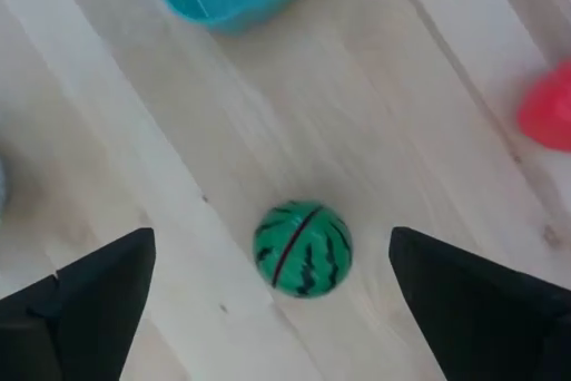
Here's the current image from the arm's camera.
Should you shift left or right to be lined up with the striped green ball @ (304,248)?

Right.

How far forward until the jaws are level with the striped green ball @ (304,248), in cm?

7.7 centimeters.

